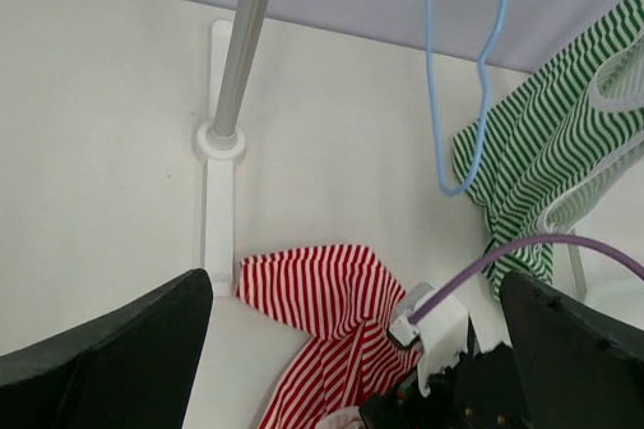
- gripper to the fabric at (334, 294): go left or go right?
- left
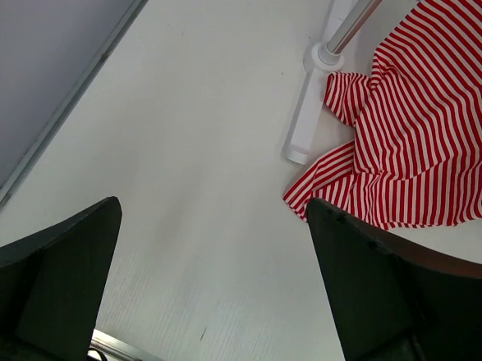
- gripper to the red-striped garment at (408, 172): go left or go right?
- right
